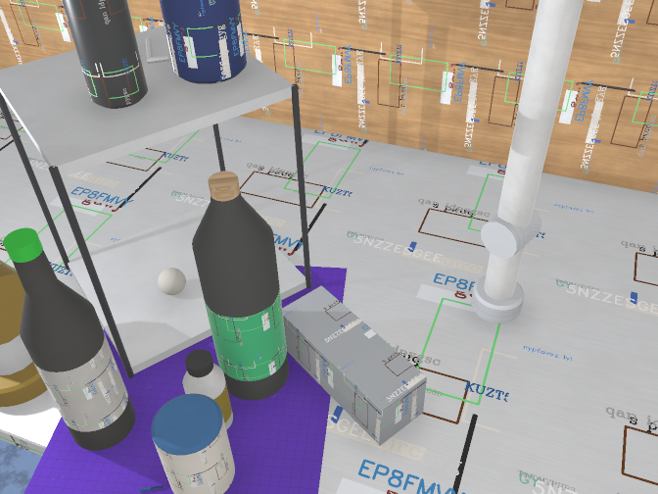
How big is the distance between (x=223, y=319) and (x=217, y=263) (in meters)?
0.085

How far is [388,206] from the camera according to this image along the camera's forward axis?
112.0cm

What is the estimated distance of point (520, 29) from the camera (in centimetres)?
103.5

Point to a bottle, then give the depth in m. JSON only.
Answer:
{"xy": [241, 291], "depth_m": 0.697}

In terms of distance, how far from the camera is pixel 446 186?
3.798ft

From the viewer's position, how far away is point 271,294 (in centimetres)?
72.9

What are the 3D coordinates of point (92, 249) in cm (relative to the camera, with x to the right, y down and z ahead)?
(-38.3, 0.4, 105.8)

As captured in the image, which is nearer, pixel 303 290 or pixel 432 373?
pixel 432 373

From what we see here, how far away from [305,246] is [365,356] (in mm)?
205

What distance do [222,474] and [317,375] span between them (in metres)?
0.179

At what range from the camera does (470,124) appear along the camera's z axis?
117.6cm

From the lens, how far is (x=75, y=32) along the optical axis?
2.202ft

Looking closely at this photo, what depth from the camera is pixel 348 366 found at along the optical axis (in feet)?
2.527

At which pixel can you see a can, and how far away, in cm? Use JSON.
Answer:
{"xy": [194, 445], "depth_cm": 65.5}

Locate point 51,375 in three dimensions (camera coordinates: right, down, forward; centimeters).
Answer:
(-29.1, 13.5, 68.5)

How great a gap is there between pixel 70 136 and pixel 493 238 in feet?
1.684

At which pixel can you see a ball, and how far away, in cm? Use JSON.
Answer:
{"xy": [171, 281], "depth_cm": 92.6}

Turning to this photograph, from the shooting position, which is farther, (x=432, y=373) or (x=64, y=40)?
(x=64, y=40)

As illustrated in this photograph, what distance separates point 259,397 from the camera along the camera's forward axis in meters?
0.823

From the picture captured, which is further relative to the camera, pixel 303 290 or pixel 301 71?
pixel 301 71
